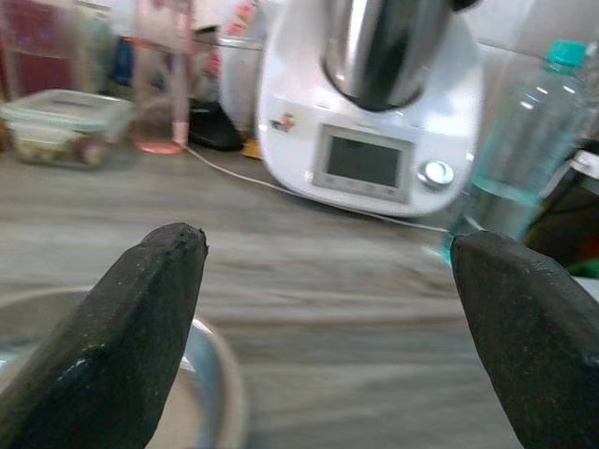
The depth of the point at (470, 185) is 15.3 inches.
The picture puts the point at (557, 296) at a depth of 2.6 inches.
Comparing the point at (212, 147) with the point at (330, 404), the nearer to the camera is the point at (330, 404).
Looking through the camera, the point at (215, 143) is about 23.9 inches away.
